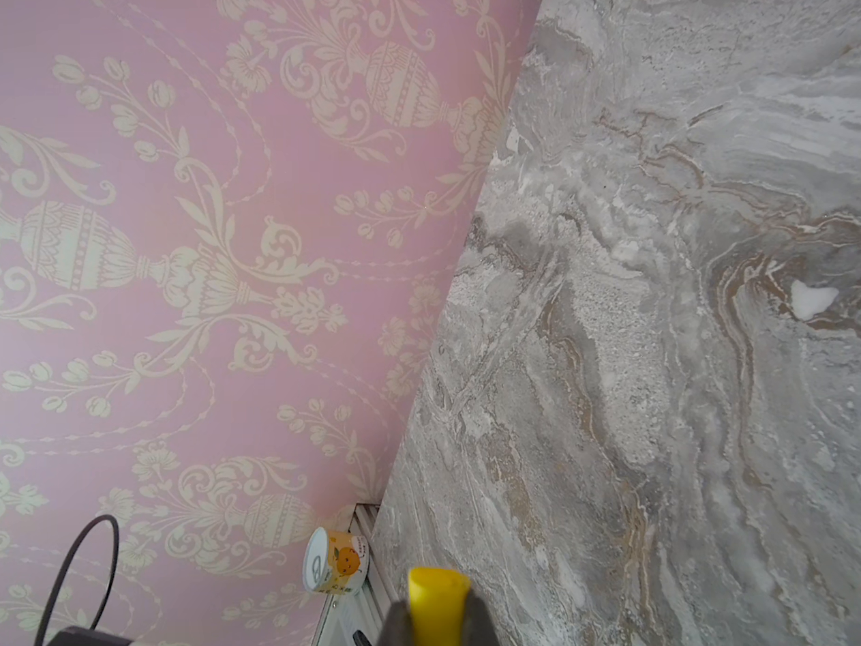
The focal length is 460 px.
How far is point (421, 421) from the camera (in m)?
0.564
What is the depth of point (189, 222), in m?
0.503
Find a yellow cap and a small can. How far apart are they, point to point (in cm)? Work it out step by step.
Yellow cap: at (440, 588), depth ≈ 9.2 cm
Small can: at (335, 565), depth ≈ 59.0 cm
Gap across the image ≈ 23.7 cm
Depth gap = 59.0 - 9.2 = 49.8 cm
Total distance = sqrt(gap across the image^2 + depth gap^2) = sqrt(23.7^2 + 49.8^2) = 55.2 cm
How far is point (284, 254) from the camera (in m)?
0.551
